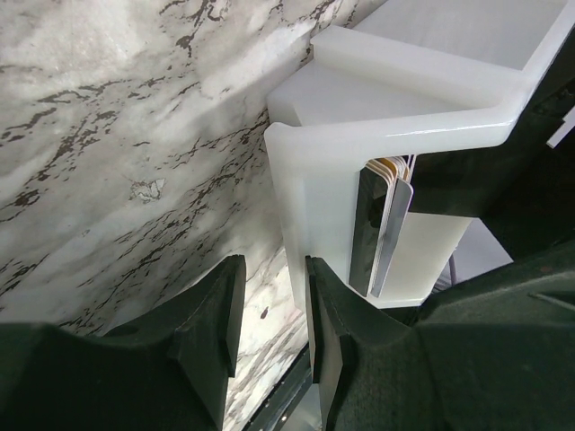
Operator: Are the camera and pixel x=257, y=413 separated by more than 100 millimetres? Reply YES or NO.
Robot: YES.
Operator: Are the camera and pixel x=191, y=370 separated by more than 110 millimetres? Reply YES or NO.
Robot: NO.
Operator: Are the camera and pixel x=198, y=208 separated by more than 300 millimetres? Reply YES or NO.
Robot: NO.
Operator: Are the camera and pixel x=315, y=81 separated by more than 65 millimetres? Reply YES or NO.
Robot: YES.
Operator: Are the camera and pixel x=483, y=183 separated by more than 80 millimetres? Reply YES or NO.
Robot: YES.
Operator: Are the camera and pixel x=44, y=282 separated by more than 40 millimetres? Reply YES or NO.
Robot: YES.
